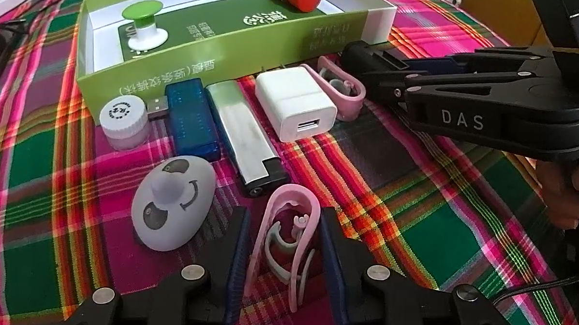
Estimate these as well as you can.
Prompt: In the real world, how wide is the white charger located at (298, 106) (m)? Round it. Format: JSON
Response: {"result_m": 0.03}

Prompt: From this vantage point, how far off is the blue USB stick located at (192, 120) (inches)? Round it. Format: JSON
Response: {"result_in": 6}

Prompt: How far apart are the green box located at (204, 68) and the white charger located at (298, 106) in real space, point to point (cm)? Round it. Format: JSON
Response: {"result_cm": 6}

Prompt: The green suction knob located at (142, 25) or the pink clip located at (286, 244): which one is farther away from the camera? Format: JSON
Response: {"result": "green suction knob"}

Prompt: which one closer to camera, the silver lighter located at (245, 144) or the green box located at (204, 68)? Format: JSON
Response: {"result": "silver lighter"}

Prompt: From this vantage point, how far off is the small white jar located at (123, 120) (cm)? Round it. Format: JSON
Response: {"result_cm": 14}

